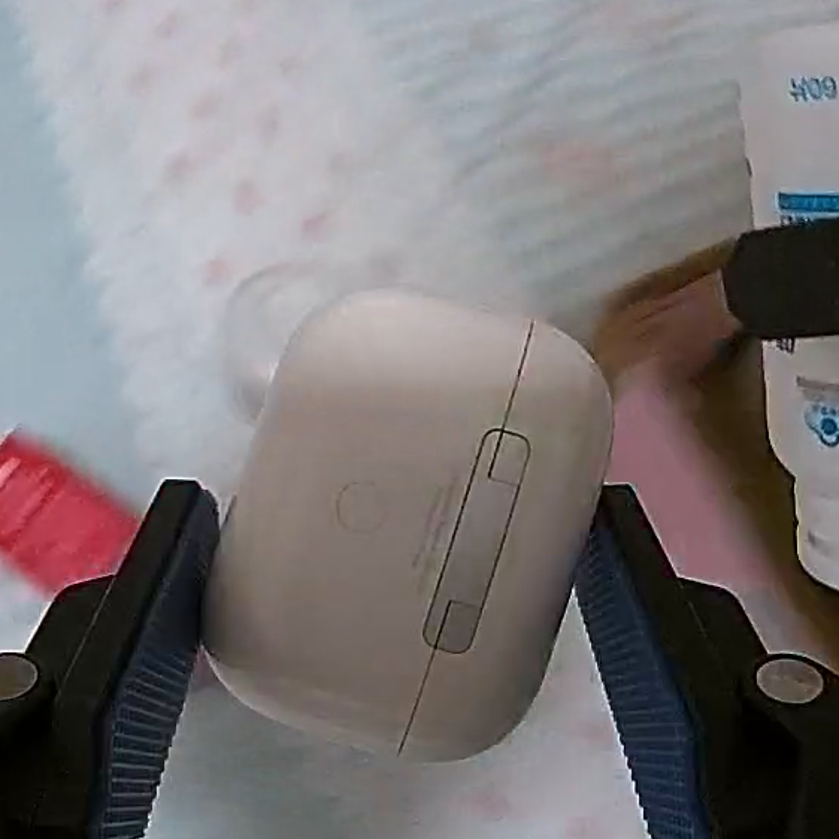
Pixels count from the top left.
front-most of the red box located at (41, 515), the white earbud case located at (414, 515) - The white earbud case.
grip width for the white earbud case located at (414, 515) - 4.3 centimetres.
